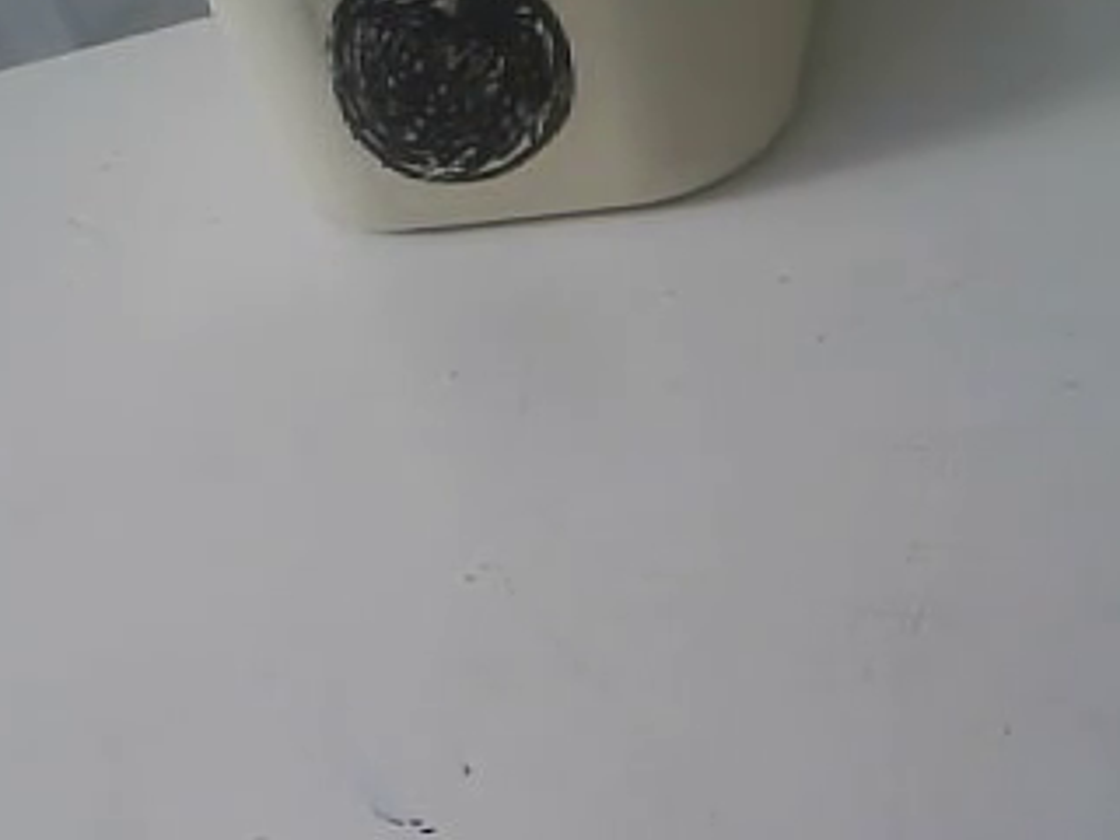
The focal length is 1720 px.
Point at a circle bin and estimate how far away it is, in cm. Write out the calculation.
Location: (516, 43)
Edge pixels: (236, 49), (803, 49)
Apparent size = 803 - 236 = 567 px
Real size ≈ 15.5 cm
Depth = focal length * real size / apparent size = 1720 * 15.5 / 567 = 47.0 cm
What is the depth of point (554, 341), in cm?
44.7
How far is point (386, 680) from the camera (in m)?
0.360
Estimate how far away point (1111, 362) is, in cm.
38.5
